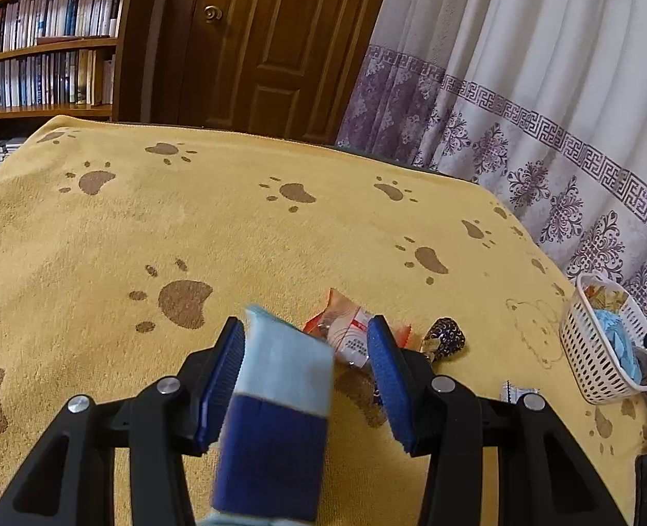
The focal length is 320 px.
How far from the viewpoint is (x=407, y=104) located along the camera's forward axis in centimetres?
87.1

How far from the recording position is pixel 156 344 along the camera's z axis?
0.175 m

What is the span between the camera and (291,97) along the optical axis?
45.52 inches

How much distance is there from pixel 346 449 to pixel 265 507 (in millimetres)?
72

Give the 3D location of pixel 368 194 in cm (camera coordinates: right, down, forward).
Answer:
(5.9, -8.8, 40.2)

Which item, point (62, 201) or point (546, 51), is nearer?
point (62, 201)

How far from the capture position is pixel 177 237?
24.5 cm

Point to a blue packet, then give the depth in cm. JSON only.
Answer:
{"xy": [275, 418], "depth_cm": 13.6}

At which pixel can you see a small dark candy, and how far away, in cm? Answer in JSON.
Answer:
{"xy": [446, 336], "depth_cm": 21.9}

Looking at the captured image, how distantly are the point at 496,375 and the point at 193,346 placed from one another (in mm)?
242

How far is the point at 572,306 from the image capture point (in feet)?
0.888

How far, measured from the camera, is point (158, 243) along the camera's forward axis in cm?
23.3

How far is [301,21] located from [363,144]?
1.841 ft

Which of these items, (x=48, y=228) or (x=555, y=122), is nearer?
(x=48, y=228)

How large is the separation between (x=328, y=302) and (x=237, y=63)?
115.4 centimetres

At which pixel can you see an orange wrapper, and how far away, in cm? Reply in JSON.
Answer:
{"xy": [348, 328], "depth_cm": 20.4}

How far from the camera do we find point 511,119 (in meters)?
0.600

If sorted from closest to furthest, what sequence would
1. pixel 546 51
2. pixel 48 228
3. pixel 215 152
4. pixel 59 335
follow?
pixel 59 335 → pixel 48 228 → pixel 215 152 → pixel 546 51

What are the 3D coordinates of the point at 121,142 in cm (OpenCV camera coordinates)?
(-25.1, -14.7, 31.7)

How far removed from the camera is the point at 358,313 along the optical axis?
21.6cm
